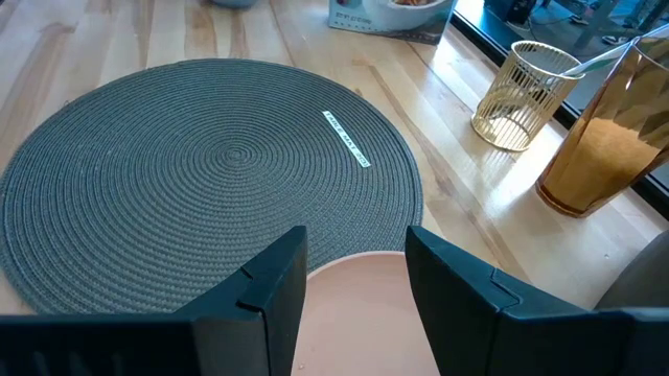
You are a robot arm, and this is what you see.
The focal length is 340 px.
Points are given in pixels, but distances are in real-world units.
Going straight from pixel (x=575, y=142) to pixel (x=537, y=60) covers 12.1 centimeters.
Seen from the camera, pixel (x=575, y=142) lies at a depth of 31.7 centimeters.
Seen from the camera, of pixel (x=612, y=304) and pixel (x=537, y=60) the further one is pixel (x=537, y=60).
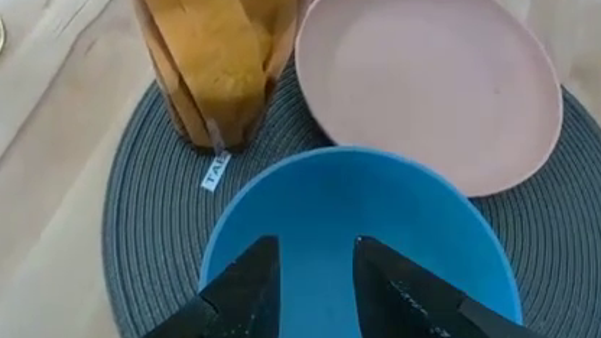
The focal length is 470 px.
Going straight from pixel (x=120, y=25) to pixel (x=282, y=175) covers 19.9 centimeters.
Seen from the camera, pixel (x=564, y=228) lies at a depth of 33.3 centimeters.
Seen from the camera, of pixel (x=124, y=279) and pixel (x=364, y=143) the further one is pixel (x=364, y=143).
